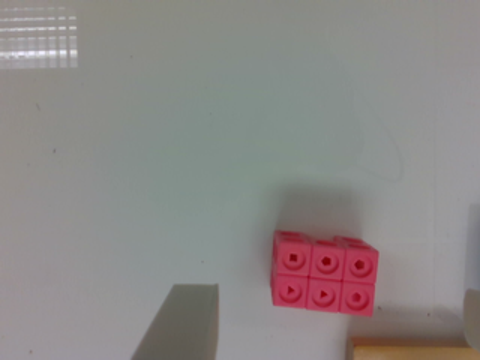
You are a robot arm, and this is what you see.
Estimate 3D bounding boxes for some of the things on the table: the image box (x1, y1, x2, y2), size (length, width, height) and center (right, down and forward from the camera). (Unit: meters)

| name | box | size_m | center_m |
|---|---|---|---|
| pink cube block | [273, 231, 312, 276] | [0.022, 0.021, 0.038] | [0.031, 0.044, 0.291] |

